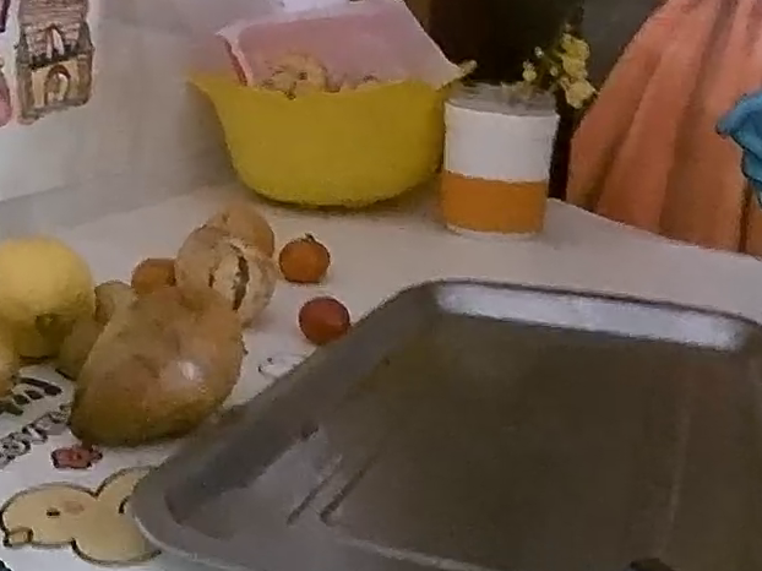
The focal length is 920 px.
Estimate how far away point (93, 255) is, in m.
0.57
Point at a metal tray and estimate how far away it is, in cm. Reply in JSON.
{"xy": [486, 451], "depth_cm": 34.7}
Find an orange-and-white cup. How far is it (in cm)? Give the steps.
Location: (500, 135)
Edges: (491, 235), (504, 86)
Apparent span = √((504 − 491)² + (235 − 86)²) = 150 px
Physical span ≈ 10.8 cm
Depth = focal length × physical span / apparent span = 920 × 10.8 / 150 = 66.2 cm
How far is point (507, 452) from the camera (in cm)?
34.4
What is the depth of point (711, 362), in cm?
42.9
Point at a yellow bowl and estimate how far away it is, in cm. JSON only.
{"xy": [357, 146], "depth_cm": 64.2}
